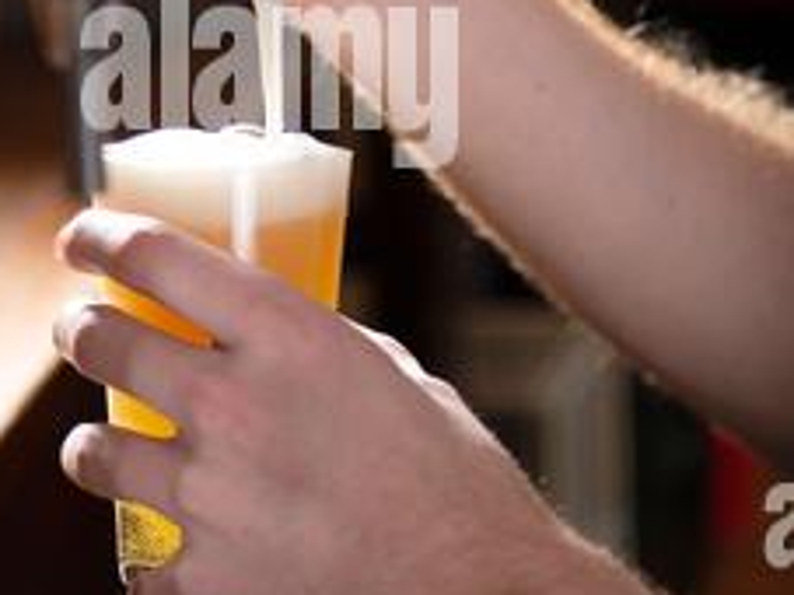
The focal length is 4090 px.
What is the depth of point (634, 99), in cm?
187.8
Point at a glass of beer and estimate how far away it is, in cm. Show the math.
Pixel: (236, 218)
Edge pixels: (120, 572), (260, 131)
Size in the image = √((260 - 120)² + (572 - 131)²) = 463 px
Actual size ≈ 15.6 cm
Distance = focal length × actual size / size in the image = 4090 × 15.6 / 463 = 137.8 cm
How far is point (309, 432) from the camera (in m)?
1.331
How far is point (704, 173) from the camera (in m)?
1.910
